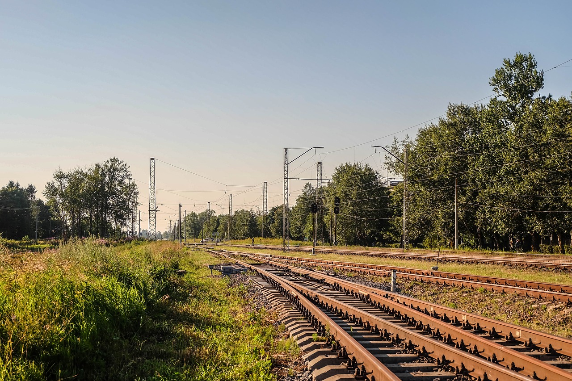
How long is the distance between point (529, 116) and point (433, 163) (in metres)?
15.8

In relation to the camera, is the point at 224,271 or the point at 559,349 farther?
the point at 224,271

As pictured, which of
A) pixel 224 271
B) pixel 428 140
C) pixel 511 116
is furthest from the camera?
pixel 428 140

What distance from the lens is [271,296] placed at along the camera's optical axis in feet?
39.2

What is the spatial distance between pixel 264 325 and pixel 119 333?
9.01ft

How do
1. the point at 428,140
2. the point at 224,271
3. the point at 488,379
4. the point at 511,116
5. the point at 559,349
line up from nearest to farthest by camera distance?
1. the point at 488,379
2. the point at 559,349
3. the point at 224,271
4. the point at 511,116
5. the point at 428,140

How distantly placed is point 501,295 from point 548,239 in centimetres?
4361

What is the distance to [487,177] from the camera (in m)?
42.1

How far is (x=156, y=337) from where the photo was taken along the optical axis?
752 cm

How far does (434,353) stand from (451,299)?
637 cm

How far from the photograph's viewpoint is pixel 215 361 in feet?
20.2

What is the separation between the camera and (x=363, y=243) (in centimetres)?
7556

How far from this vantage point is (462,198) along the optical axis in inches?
1827

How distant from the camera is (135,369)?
5.85 metres

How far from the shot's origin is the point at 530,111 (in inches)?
1580

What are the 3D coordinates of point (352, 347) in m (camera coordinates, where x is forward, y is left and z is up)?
(6.07, -0.96, -2.25)

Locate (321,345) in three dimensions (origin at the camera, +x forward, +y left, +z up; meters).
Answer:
(6.59, -0.55, -2.40)

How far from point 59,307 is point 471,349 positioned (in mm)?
6175

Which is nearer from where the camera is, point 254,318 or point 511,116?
point 254,318

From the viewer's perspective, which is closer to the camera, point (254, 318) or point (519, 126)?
point (254, 318)

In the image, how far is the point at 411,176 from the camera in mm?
55062

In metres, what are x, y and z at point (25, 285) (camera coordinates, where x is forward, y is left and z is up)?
(7.00, 4.30, -1.56)

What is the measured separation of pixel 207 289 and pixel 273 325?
233 inches
